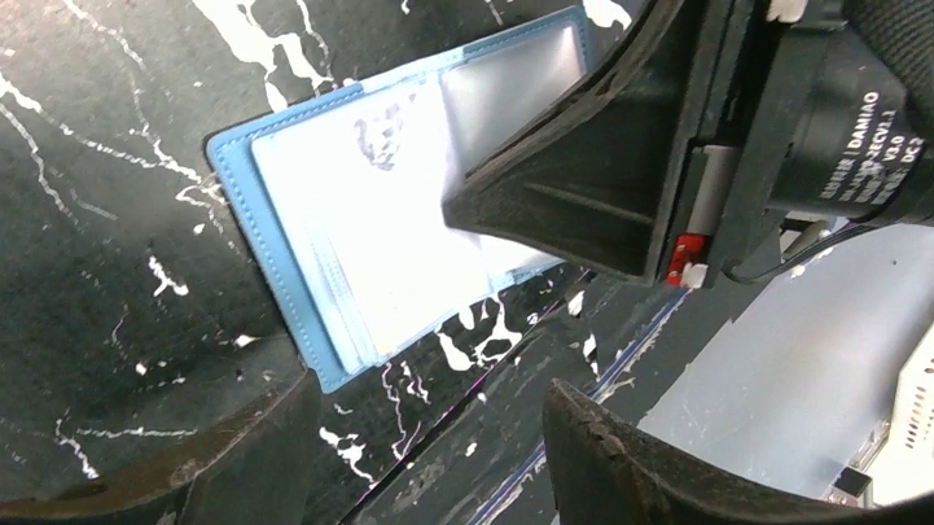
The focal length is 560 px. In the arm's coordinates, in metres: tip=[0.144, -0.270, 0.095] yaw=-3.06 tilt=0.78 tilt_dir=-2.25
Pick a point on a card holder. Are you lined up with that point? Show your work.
Card holder: pixel (341, 169)
Where the gripper would land if lowered vertically: (314, 308)
Error right in the image ≈ 0.012 m
Error up in the image ≈ 0.050 m
Image right, in the arm's axes = (cos(yaw), sin(yaw)) = (cos(-3.06), sin(-3.06)) = (-0.997, -0.082)
Image up, in the arm's axes = (-sin(yaw), cos(yaw)) = (0.082, -0.997)
Move = error right × image right + error up × image up = 0.012 × (-0.997, -0.082) + 0.050 × (0.082, -0.997) = (-0.008, -0.051) m
Target = tip + move = (0.144, -0.270) + (-0.008, -0.051) = (0.136, -0.321) m
Distance to move = √((-0.008)² + (-0.051)²) = 0.052 m
Lined up (within 0.02 m)? 0.052 ≥ 0.02, so no
